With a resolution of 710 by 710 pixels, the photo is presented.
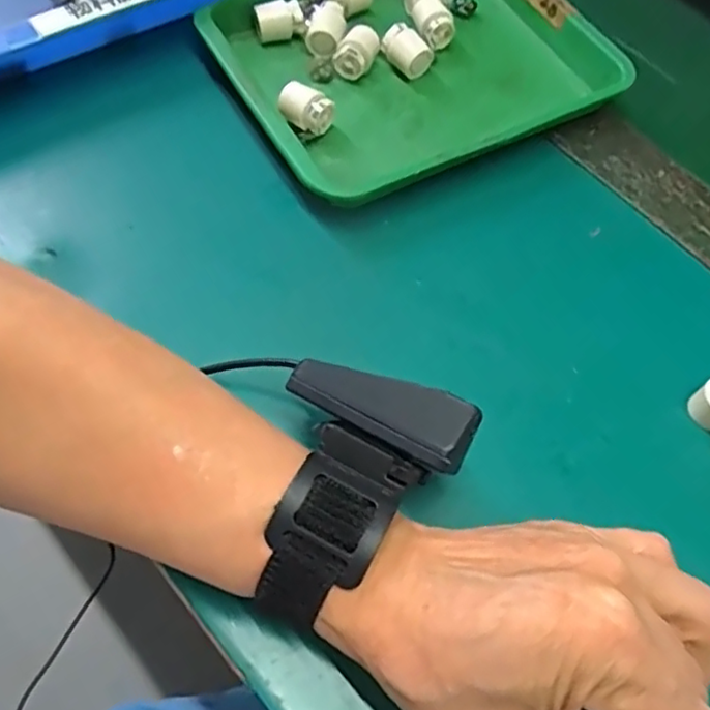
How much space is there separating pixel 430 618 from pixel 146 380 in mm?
122

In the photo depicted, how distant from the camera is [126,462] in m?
0.22

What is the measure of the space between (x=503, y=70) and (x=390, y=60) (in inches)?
2.72

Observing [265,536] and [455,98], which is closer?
[265,536]

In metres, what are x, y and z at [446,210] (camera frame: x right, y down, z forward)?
(0.049, -0.077, 0.358)

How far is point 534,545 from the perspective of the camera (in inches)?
8.38

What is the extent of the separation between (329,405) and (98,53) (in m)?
0.27

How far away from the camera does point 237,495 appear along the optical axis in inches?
8.51

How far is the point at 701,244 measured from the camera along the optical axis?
36.7 cm

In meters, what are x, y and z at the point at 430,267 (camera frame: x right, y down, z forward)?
(0.038, -0.044, 0.341)

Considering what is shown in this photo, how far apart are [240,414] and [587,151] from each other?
10.73 inches

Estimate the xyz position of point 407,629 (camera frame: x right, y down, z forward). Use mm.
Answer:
(16, 83, 203)

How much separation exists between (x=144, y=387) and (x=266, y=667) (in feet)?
0.36

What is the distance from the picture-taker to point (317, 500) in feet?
0.70

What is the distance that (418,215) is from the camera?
1.161ft

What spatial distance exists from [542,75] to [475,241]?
0.12 meters

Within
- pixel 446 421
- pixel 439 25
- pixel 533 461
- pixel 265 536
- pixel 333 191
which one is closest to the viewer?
pixel 265 536

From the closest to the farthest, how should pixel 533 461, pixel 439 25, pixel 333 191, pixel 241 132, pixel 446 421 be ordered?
1. pixel 446 421
2. pixel 533 461
3. pixel 333 191
4. pixel 241 132
5. pixel 439 25

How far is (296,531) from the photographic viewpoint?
21.2cm

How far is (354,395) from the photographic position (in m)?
0.25

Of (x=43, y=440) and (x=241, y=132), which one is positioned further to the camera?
(x=241, y=132)

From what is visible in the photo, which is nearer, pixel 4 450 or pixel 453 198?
pixel 4 450

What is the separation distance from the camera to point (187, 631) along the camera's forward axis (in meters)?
1.10
